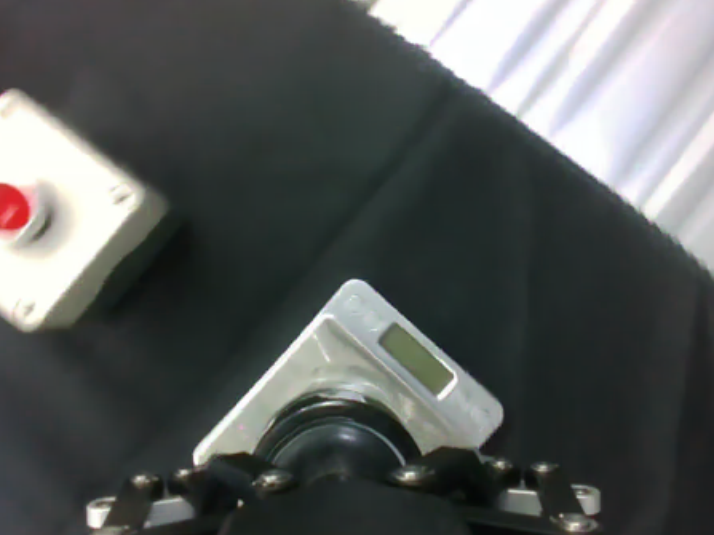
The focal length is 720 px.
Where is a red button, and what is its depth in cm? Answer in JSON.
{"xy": [2, 202], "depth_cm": 28.8}
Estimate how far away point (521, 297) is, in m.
0.382
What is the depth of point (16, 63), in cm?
38.8
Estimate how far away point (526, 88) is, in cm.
39.1
